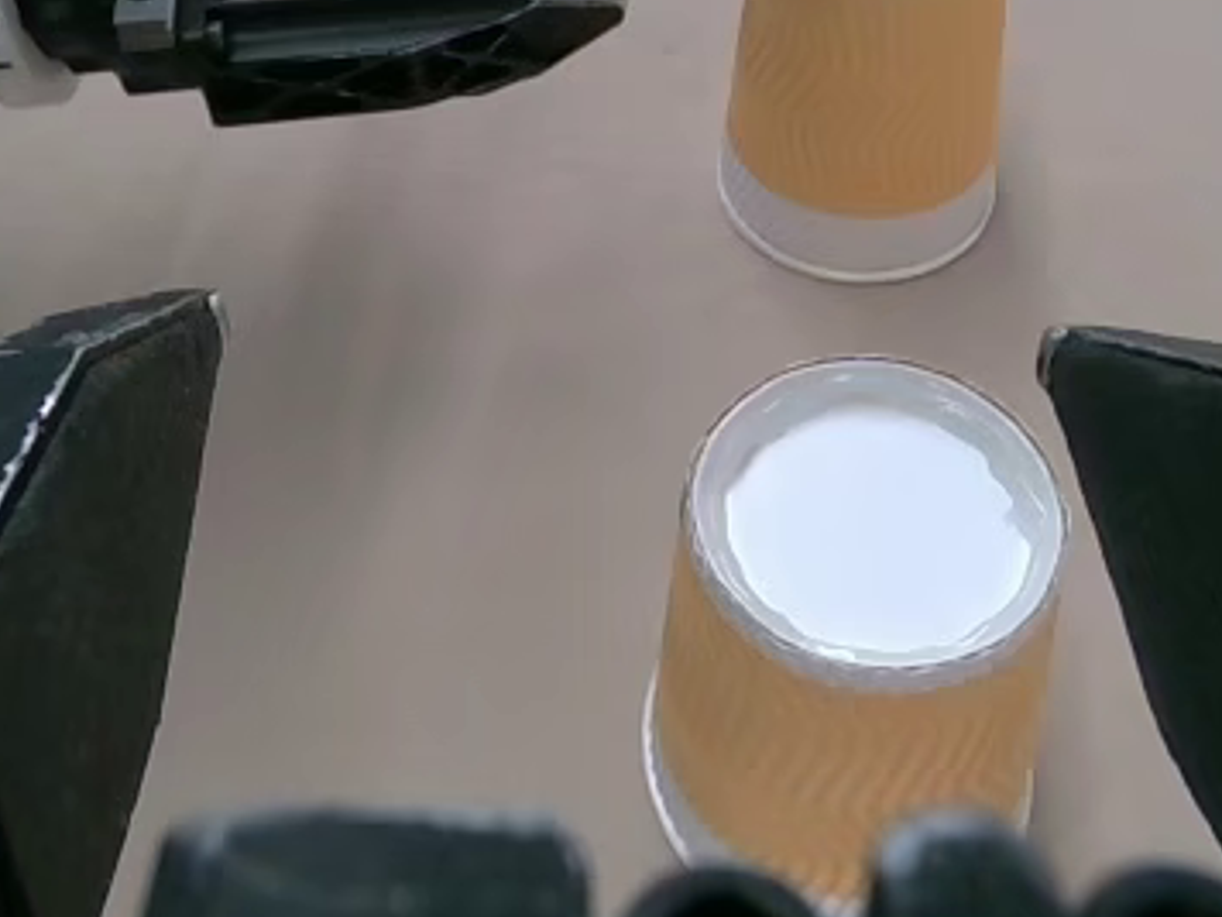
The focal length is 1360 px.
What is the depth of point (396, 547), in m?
0.29
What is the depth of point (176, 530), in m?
0.09
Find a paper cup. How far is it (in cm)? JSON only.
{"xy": [870, 49], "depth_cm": 28.5}
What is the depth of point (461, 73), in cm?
25.8
